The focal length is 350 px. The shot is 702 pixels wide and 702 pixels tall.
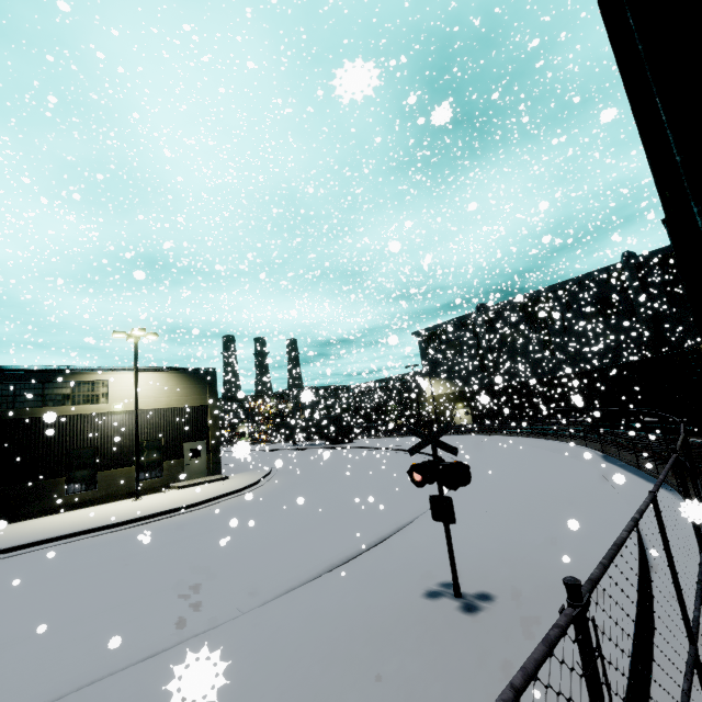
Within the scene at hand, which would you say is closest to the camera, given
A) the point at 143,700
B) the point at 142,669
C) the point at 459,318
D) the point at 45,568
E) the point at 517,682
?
the point at 517,682

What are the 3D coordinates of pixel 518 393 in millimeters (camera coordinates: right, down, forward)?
(21892, 5527, 45938)

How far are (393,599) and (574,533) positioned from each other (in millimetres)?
4482

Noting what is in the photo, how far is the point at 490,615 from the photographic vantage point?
499 cm

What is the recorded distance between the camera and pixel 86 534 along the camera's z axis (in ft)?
44.4

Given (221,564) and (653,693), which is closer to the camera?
(653,693)

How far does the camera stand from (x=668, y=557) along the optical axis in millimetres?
2604

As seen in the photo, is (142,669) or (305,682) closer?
(305,682)

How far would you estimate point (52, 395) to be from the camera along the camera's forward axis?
66.8ft

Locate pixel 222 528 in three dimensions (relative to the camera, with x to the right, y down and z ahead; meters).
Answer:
(-4.60, 6.32, 12.52)

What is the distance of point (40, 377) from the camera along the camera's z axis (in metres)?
20.1

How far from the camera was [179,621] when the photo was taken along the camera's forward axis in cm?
637

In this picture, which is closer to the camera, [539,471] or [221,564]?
[221,564]

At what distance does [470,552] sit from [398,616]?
2685mm

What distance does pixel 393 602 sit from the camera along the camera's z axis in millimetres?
5648

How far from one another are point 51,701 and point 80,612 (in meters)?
3.65

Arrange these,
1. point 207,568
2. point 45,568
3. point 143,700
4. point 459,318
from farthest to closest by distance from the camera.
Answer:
point 459,318 > point 45,568 > point 207,568 > point 143,700

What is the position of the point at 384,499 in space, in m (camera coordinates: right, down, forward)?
(1.31, 5.83, 13.76)

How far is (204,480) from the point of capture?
22.5 meters

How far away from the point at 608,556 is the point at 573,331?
46.8m

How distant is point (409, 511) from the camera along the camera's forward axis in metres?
11.7

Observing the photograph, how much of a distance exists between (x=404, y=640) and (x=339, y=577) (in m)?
2.39

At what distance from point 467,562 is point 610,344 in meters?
41.3
